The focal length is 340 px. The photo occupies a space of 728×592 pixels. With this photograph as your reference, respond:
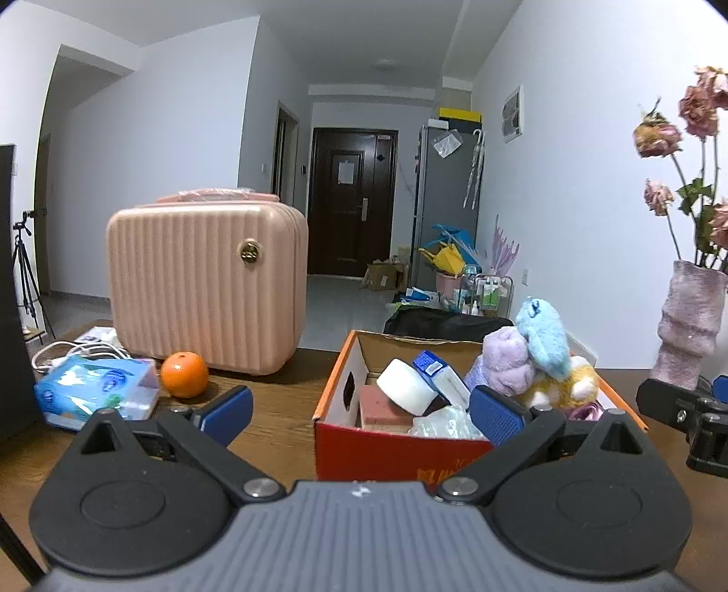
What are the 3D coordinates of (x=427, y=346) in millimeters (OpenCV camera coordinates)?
(91, 58, 465)

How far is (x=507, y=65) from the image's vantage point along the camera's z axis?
1843mm

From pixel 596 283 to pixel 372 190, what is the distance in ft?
12.544

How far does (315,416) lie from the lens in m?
0.264

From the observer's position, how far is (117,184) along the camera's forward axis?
2.454 meters

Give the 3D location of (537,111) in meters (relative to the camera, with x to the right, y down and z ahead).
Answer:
(0.965, -1.064, 1.478)

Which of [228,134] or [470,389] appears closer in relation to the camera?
[470,389]

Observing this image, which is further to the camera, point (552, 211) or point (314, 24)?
point (314, 24)

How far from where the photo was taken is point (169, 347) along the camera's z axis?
1.425 feet

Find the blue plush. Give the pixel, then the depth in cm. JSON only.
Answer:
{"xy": [544, 335], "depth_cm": 28.0}

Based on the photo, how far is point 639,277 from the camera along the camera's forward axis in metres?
0.775

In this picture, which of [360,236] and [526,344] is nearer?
[526,344]

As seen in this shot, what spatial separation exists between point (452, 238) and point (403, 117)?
8.647 feet

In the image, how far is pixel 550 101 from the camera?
130.4cm

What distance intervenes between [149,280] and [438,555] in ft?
1.595

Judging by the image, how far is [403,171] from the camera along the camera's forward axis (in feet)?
14.300

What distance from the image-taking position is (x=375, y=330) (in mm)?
2873

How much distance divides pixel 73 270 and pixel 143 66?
226.0 centimetres
